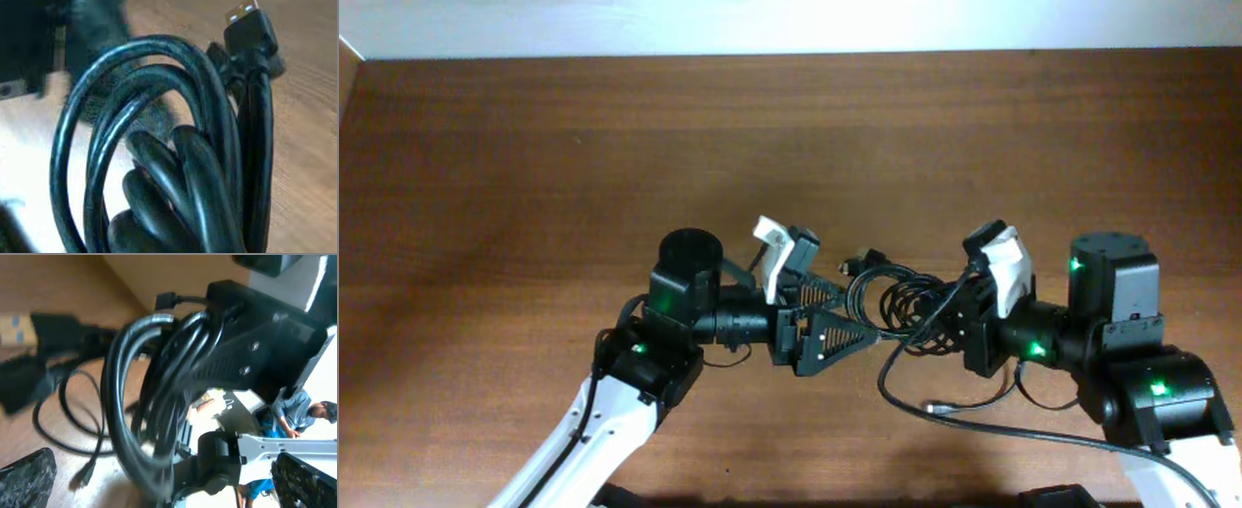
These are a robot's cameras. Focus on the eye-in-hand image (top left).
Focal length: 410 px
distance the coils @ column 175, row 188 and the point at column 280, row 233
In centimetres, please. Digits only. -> 28.3
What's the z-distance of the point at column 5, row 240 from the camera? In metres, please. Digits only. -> 0.524
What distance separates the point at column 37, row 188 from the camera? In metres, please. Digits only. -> 0.550
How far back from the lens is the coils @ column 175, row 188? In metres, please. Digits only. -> 0.093
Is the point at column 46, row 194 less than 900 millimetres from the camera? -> Yep
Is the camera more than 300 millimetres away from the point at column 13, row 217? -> Yep
